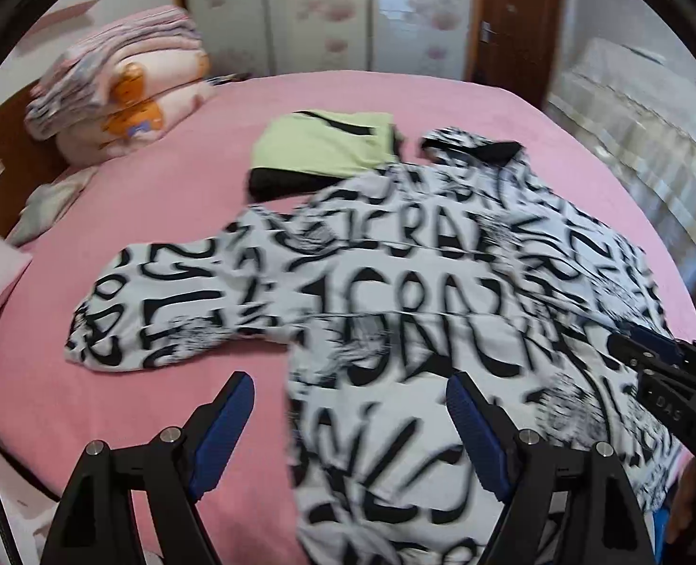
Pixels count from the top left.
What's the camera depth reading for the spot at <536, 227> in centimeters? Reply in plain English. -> It's roughly 41.1 cm from the lens.
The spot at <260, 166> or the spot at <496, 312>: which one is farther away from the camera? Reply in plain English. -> My answer is the spot at <260, 166>.
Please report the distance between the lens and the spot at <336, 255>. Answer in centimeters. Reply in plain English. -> Depth: 35.6 cm.
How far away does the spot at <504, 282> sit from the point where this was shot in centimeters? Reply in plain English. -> Its depth is about 34.9 cm.
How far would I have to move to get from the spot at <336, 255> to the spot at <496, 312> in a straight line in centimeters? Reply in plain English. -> About 20.7 cm.
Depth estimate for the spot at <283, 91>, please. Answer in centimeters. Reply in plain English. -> Roughly 97.3 cm from the viewpoint.
